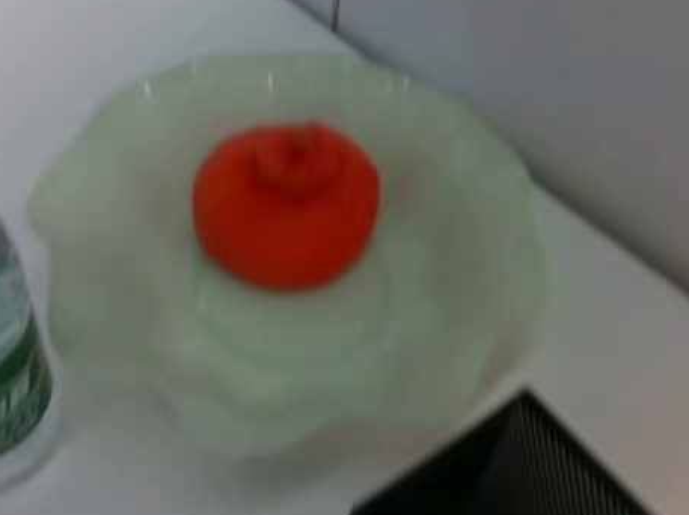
1. Give an estimate of the distance between pixel 661,423 and pixel 148,217. Measure in mm. Use a full sentence.
The distance separating pixel 661,423 and pixel 148,217 is roughly 253 mm.
2. between pixel 41,5 and pixel 148,217 which is further from camera
Use a full sentence.
Comparing pixel 41,5 with pixel 148,217, the object at greater depth is pixel 41,5.
3. how far away is pixel 661,423 from the camera in this shot
Measure in mm. Use a full sentence.
Pixel 661,423 appears at a camera distance of 408 mm.
4. For this image, is pixel 584,225 less than 900 mm away from the camera? Yes or no?
Yes.
5. Estimate depth: pixel 174,458. Measure in mm. Use a full sentence.
Seen from the camera, pixel 174,458 lies at a depth of 378 mm.
